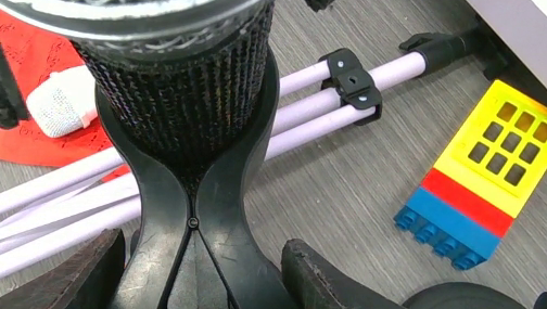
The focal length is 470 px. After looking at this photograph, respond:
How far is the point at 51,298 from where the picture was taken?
8.5 cm

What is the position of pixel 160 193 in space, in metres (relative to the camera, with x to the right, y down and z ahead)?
(-0.030, 0.010, 0.122)

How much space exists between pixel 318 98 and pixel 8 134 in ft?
0.852

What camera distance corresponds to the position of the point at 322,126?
0.342m

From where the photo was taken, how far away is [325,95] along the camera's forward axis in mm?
362

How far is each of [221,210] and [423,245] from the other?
27.6cm

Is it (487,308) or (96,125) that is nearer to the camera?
(487,308)

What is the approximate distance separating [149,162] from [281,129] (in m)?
0.228

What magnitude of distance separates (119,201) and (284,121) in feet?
0.433

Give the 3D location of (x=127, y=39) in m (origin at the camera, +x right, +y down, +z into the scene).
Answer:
(-0.022, -0.017, 0.069)

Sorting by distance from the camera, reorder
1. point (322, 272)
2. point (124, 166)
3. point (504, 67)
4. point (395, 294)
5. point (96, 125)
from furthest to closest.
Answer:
point (504, 67) → point (96, 125) → point (395, 294) → point (124, 166) → point (322, 272)

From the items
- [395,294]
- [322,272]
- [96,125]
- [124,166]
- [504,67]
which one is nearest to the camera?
[322,272]

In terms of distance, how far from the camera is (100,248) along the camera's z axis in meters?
0.121

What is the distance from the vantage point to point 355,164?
0.389 m

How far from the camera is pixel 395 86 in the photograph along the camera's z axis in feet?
1.396

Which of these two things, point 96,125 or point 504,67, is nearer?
point 96,125

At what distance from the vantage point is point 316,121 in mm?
342

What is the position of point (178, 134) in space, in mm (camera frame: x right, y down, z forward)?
(-23, -5, 113)

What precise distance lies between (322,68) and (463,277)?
18.4 cm

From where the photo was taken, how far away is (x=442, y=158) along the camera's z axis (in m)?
0.360

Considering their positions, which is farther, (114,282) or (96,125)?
(96,125)

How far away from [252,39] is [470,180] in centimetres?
29.8

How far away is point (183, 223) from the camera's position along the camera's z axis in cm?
11.9
